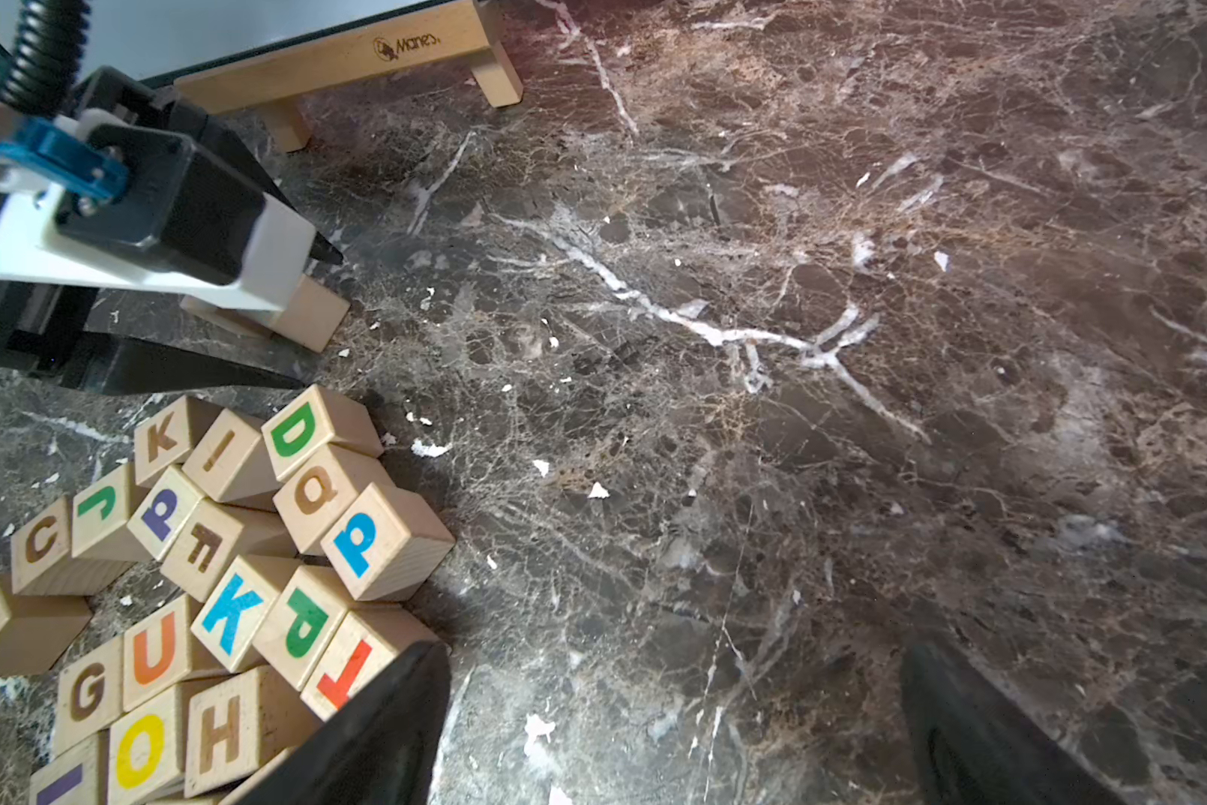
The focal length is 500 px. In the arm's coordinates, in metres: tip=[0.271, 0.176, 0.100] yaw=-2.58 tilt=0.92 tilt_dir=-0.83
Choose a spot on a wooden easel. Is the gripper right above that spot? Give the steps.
Wooden easel: pixel (456, 30)
Where the gripper would land: (727, 649)
Error right in the image ≈ -0.115 m
Error up in the image ≈ 0.255 m
Image right, in the arm's axes = (cos(yaw), sin(yaw)) = (cos(-2.58), sin(-2.58)) = (-0.846, -0.533)
Image up, in the arm's axes = (-sin(yaw), cos(yaw)) = (0.533, -0.846)
Move = error right × image right + error up × image up = -0.115 × (-0.846, -0.533) + 0.255 × (0.533, -0.846) = (0.233, -0.154) m
New position = tip + move = (0.271, 0.176) + (0.233, -0.154) = (0.504, 0.022) m
Length of the move = √(0.233² + (-0.154)²) = 0.279 m
Lined up (within 0.02 m)? 0.279 ≥ 0.02, so no
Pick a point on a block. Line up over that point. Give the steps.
Block: pixel (385, 542)
Where the gripper would land: (727, 649)
Error right in the image ≈ -0.121 m
Error up in the image ≈ 0.033 m
Image right, in the arm's axes = (cos(yaw), sin(yaw)) = (cos(-2.58), sin(-2.58)) = (-0.846, -0.533)
Image up, in the arm's axes = (-sin(yaw), cos(yaw)) = (0.533, -0.846)
Move = error right × image right + error up × image up = -0.121 × (-0.846, -0.533) + 0.033 × (0.533, -0.846) = (0.120, 0.037) m
New position = tip + move = (0.271, 0.176) + (0.120, 0.037) = (0.391, 0.213) m
Length of the move = √(0.120² + 0.037²) = 0.126 m
Lined up to begin with (within 0.02 m)? 0.126 ≥ 0.02, so no
